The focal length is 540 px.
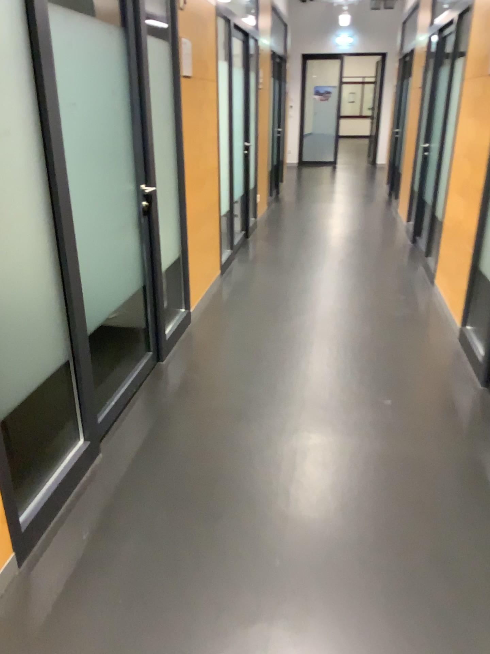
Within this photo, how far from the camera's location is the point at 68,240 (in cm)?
194

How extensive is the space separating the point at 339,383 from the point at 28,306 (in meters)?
1.74

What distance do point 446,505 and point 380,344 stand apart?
1453 millimetres

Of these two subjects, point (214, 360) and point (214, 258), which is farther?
point (214, 258)

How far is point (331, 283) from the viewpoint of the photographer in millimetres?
4562

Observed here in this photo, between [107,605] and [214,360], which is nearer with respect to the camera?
[107,605]

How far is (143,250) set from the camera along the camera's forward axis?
2865 mm

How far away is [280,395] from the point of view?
283cm

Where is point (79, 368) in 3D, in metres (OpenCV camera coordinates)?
(-0.66, 0.19, 2.16)

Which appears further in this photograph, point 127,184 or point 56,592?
point 127,184

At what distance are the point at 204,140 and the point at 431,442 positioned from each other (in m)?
2.33

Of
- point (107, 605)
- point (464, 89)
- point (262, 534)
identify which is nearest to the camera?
point (107, 605)

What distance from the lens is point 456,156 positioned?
3.81 meters

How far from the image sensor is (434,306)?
404 cm

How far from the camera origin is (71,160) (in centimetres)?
198

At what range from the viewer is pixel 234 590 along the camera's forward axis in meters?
1.71

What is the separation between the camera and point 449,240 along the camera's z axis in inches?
155

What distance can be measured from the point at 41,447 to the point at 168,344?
1217mm

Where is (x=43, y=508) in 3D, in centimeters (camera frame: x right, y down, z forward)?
(-71, 67, 190)

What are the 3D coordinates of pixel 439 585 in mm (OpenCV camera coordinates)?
(623, 846, 1718)

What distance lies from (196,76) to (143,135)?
917mm

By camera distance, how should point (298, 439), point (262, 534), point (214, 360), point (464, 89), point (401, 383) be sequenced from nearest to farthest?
point (262, 534) → point (298, 439) → point (401, 383) → point (214, 360) → point (464, 89)

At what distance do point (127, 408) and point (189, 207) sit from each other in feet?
4.78
